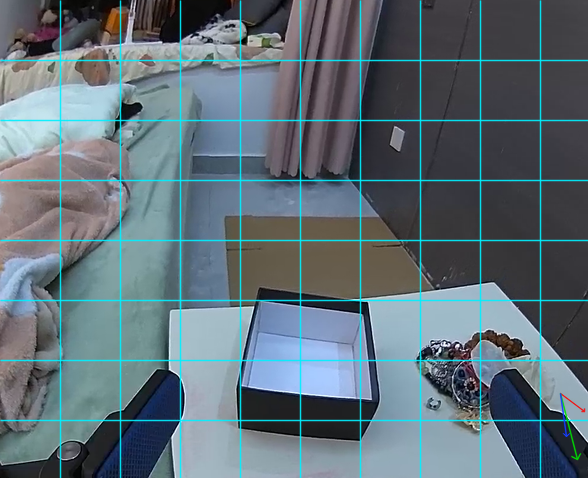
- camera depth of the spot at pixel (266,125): 178.3 cm.
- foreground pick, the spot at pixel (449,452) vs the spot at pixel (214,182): The spot at pixel (449,452).
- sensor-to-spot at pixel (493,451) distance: 25.4 cm.
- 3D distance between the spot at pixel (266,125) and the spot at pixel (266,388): 163.8 cm.
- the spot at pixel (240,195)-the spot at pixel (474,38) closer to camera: The spot at pixel (474,38).
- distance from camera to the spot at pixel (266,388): 30.7 cm.
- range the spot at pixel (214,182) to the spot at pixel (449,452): 164.8 cm.
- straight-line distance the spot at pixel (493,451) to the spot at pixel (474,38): 114.7 cm.
